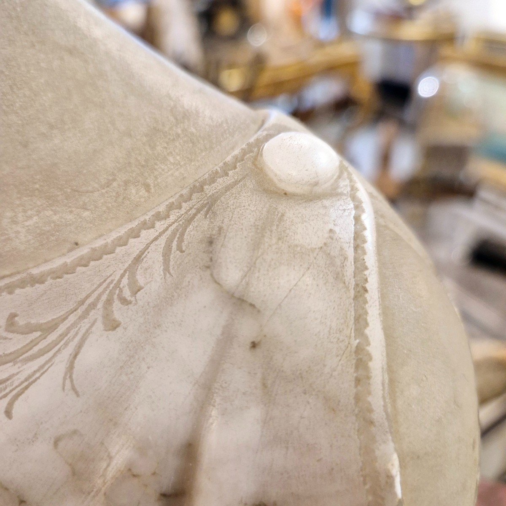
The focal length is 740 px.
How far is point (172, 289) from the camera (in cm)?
13.1
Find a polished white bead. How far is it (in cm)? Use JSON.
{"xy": [300, 162], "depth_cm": 13.3}
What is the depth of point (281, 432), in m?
0.128
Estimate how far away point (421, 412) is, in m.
0.129
